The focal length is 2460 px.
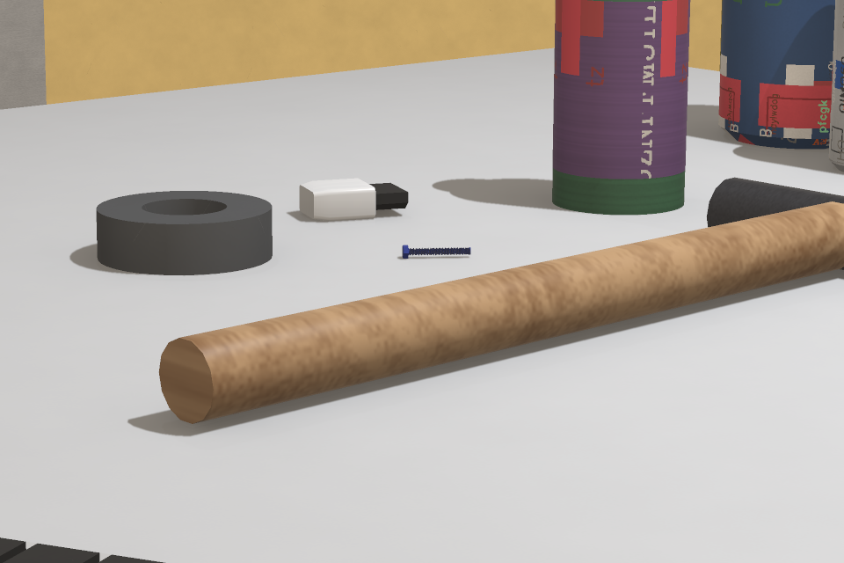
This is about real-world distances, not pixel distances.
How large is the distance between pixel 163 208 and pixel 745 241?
22.7cm

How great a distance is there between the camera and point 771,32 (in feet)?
3.797

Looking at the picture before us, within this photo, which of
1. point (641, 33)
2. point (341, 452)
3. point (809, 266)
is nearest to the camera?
point (341, 452)

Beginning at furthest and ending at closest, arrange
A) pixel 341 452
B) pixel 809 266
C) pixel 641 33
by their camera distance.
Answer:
pixel 641 33 > pixel 809 266 > pixel 341 452

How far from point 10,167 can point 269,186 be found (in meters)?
0.127

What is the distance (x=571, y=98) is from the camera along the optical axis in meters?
1.010

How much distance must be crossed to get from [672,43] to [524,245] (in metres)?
0.116

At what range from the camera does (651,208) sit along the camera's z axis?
101.3 cm

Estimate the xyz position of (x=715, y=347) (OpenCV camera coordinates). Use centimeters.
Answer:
(9.5, 2.1, 79.7)

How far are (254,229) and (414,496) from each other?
283mm

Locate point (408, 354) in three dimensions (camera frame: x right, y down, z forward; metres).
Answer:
(-0.004, 0.022, 0.746)

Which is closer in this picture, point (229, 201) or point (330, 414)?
point (330, 414)

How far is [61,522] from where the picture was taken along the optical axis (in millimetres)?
619

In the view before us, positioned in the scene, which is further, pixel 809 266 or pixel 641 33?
pixel 641 33

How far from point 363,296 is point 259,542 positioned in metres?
0.267

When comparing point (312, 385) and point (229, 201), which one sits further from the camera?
point (229, 201)

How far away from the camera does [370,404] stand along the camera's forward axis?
728 millimetres

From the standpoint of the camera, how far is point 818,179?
3.588 ft

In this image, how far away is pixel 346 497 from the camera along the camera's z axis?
0.640 meters

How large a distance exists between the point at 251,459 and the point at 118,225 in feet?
0.809

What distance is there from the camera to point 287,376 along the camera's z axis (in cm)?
71.2

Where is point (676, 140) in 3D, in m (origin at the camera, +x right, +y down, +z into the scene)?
(0.105, -0.058, 1.015)

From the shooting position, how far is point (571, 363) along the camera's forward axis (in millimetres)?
775
